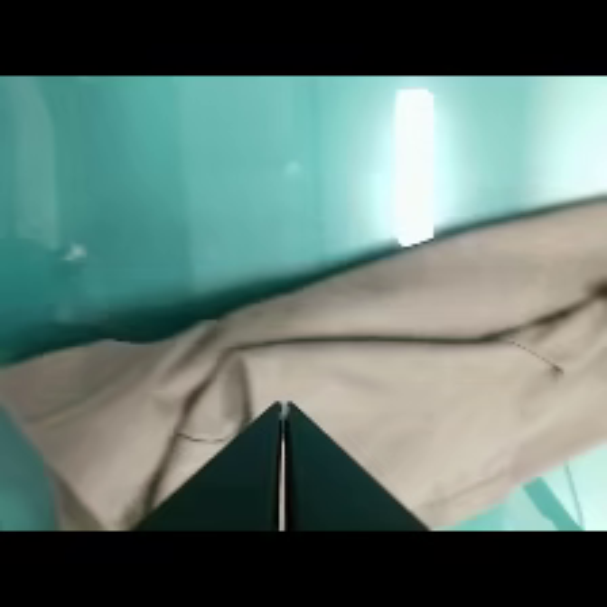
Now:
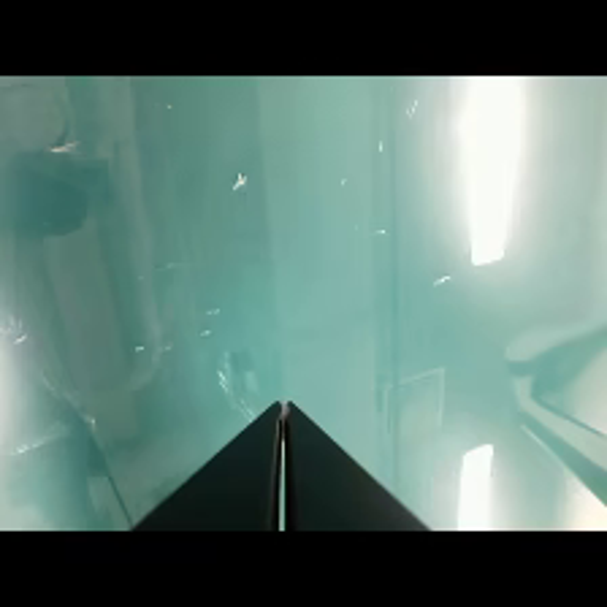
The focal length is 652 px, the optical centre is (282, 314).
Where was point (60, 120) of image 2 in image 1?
out of view
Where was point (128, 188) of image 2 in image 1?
out of view
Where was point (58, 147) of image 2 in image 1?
out of view
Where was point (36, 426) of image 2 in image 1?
out of view
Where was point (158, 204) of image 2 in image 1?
out of view
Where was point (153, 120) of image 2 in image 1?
out of view
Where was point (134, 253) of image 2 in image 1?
out of view
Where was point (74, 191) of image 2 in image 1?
out of view
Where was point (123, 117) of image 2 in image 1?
out of view
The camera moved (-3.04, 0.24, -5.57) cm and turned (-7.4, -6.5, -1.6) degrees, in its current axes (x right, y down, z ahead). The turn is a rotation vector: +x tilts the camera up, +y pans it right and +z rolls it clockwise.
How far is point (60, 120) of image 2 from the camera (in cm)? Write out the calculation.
In image 1: out of view, so can't triangulate
Depth by eye ≈ 26.7 cm
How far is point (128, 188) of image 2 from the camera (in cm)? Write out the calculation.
In image 1: out of view, so can't triangulate
Depth by eye ≈ 28.7 cm
